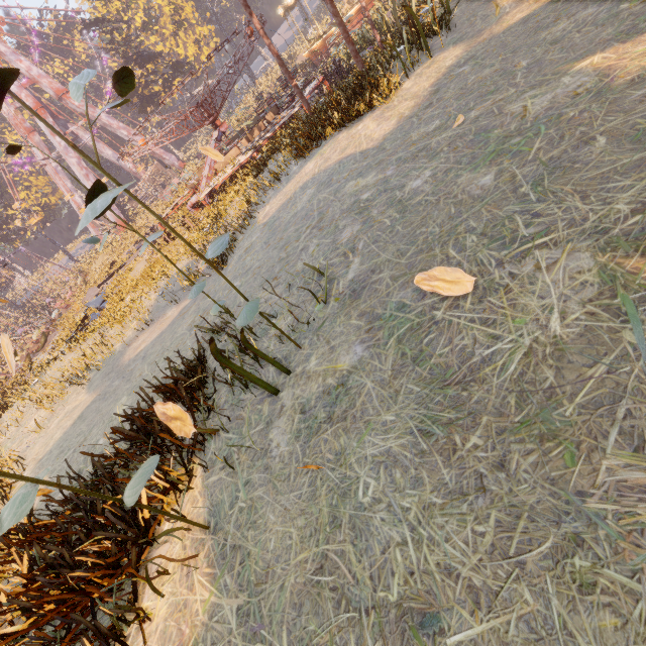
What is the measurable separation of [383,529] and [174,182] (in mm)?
23686

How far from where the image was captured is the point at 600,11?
3645mm

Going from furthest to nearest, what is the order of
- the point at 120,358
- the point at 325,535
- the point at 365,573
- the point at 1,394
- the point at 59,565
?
the point at 1,394 → the point at 120,358 → the point at 59,565 → the point at 325,535 → the point at 365,573

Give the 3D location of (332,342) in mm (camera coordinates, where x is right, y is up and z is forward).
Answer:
(81, -166, 2729)

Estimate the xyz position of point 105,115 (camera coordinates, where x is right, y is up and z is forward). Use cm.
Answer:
(-2932, 2796, 4353)

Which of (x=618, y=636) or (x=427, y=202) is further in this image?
(x=427, y=202)

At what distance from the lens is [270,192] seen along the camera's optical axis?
308 inches

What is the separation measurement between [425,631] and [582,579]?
2.02 feet

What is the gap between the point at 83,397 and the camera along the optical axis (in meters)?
7.08

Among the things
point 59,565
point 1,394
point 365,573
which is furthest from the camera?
point 1,394

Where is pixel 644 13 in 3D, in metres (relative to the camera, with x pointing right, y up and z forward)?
(3.04, 2.93, 3.05)

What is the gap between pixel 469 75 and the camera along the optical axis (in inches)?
190

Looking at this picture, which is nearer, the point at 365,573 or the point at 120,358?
the point at 365,573

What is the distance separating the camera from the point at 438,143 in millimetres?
3943

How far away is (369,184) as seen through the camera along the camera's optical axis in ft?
14.7

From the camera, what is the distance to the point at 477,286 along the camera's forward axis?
7.13ft

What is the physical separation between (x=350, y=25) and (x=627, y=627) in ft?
121

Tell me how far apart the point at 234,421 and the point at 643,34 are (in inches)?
195

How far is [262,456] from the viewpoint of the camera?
2.39 m

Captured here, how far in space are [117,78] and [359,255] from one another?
2285 mm

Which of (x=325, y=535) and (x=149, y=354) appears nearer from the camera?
(x=325, y=535)

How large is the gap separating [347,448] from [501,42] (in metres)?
6.35

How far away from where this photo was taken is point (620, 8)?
3406mm
